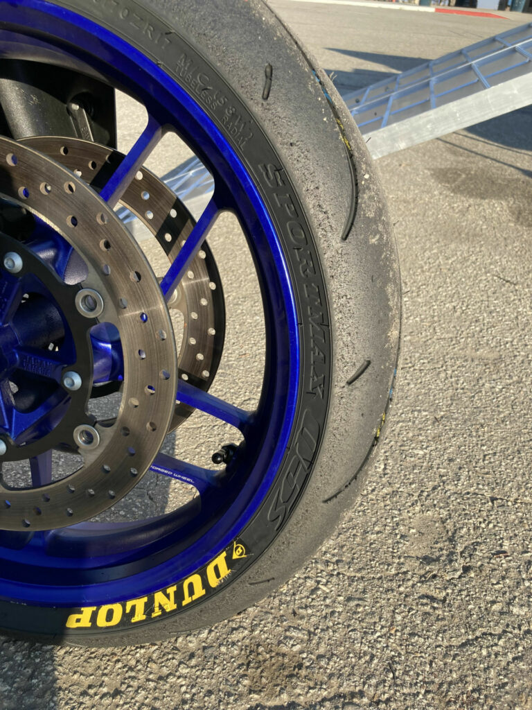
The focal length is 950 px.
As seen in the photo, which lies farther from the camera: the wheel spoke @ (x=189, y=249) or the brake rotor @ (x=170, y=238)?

the brake rotor

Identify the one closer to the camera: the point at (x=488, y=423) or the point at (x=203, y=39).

the point at (x=203, y=39)

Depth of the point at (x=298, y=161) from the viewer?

71.3 cm

